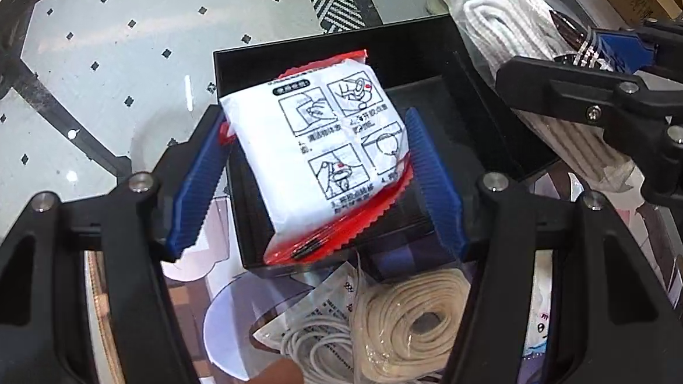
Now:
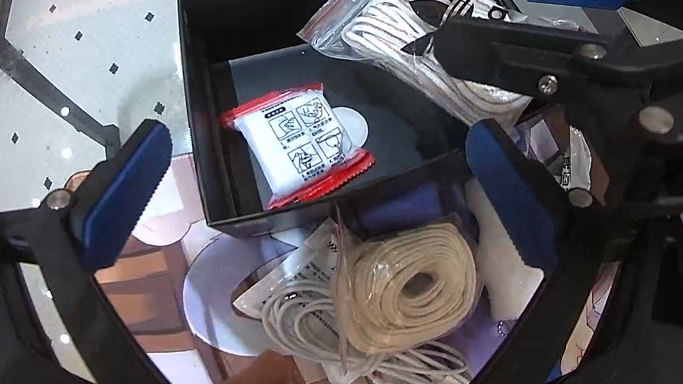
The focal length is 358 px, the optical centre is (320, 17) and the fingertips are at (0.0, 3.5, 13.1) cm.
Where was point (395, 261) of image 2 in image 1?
[406, 301]
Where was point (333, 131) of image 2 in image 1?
[365, 170]
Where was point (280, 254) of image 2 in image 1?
[298, 293]
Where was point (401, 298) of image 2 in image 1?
[410, 333]
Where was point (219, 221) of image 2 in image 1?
[253, 251]
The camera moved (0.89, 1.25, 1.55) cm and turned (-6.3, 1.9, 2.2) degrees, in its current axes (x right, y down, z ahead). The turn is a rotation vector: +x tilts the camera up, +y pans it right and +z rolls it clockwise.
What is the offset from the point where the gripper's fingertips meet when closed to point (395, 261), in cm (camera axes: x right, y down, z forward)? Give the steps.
Same point in image 1: (406, 301)
Lens distortion: too large to triangulate
Depth by eye ~ 13.3 cm
Right of the camera ~ 3.4 cm
Down from the camera ~ 11.1 cm
From the fingertips = (right, down, depth) - fingertips = (3.4, 11.1, 13.3) - (0.0, 3.5, 13.1) = (3.4, 7.6, 0.2) cm
Would the fingertips close on that exact spot? no
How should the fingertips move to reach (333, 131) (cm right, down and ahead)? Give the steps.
Same point in image 1: (365, 170)
Lens distortion: too large to triangulate
Depth by eye ~ 17.5 cm
Right of the camera = (x - centre x) * depth / focal length = (333 - 320) * 17.5 / 358 = 0.6 cm
Down from the camera = (y - centre y) * depth / focal length = (131 - 17) * 17.5 / 358 = 5.6 cm
From the fingertips = (right, down, depth) - fingertips = (0.6, 5.6, 17.5) - (0.0, 3.5, 13.1) = (0.6, 2.1, 4.4) cm
Would the fingertips close on that exact spot? no
